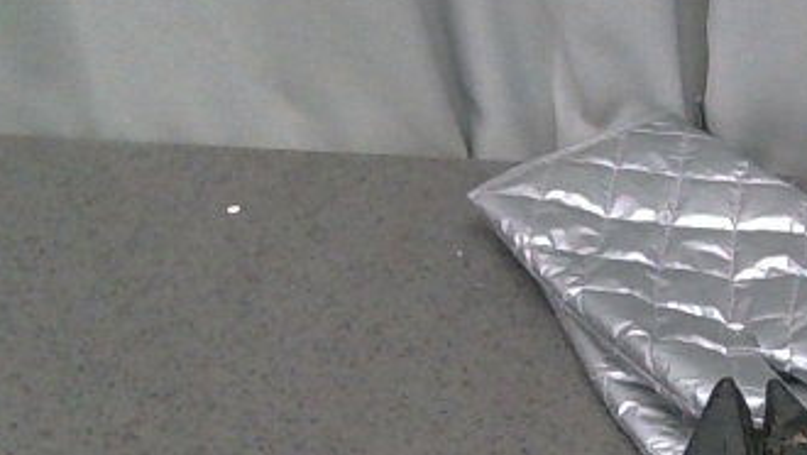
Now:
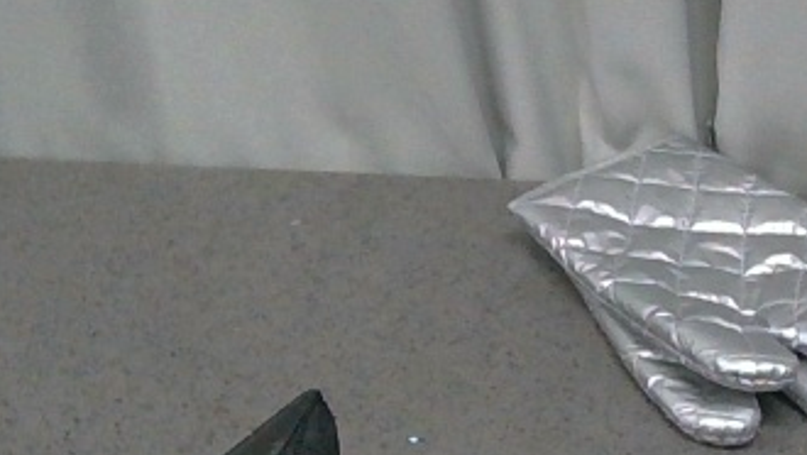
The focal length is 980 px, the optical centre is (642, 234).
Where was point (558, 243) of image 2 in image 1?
[522, 241]
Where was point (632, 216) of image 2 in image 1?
[607, 209]
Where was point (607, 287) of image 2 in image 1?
[575, 296]
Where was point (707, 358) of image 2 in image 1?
[685, 389]
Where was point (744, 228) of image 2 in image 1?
[734, 224]
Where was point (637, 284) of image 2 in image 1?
[609, 294]
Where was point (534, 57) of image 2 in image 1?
[502, 24]
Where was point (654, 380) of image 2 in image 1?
[625, 407]
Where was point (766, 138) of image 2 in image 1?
[762, 116]
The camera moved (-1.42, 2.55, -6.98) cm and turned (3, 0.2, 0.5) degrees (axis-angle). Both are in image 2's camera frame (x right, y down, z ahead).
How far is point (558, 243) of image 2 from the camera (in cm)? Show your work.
In image 1: (522, 241)
Lens distortion: small
With the camera's turn undone = (522, 241) rotated by (-3, -0.2, -0.5) degrees = (519, 293)
Shift in y = 293 - 243 = 50 px
Pixels from centre = 293 - 234 = 59 px
Depth = (focal length * move down - pixels from centre * move ahead) / shift = (980 * 2.55 - 59 * (-6.98)) / 50 = (2499 - (-411.82)) / 50 = 2910.82 / 50 = 58.2 cm
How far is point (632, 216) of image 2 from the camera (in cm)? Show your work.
In image 1: (607, 209)
Lens distortion: small
With the camera's turn undone = (607, 209) rotated by (-3, -0.2, -0.5) degrees = (604, 261)
Shift in y = 261 - 216 = 45 px
Pixels from centre = 261 - 234 = 27 px
Depth = (focal length * move down - pixels from centre * move ahead) / shift = (980 * 2.55 - 27 * (-6.98)) / 45 = (2499 - (-188.46)) / 45 = 2687.46 / 45 = 59.7 cm
